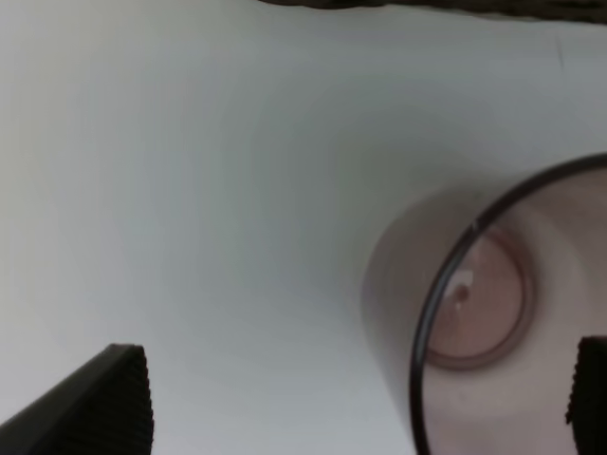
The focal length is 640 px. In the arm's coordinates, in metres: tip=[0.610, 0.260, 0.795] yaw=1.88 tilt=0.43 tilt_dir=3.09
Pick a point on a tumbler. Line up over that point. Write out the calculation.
Tumbler: at (507, 298)
Spot straight below the gripper: (317, 304)
Error right in the picture ≈ 0.058 m
Error up in the picture ≈ 0.000 m
Picture right, in the arm's axes = (cos(yaw), sin(yaw)) = (cos(1.88), sin(1.88)) = (-0.304, 0.953)
Picture up, in the arm's axes = (-sin(yaw), cos(yaw)) = (-0.953, -0.304)
Move = error right × picture right + error up × picture up = 0.058 × (-0.304, 0.953) + 0.000 × (-0.953, -0.304) = (-0.018, 0.055) m
Target = tip + move = (0.610, 0.260) + (-0.018, 0.055) = (0.592, 0.315) m
Distance to move = √((-0.018)² + 0.055²) = 0.058 m
Lined up before moving (within 0.02 m)? 0.058 ≥ 0.02, so no
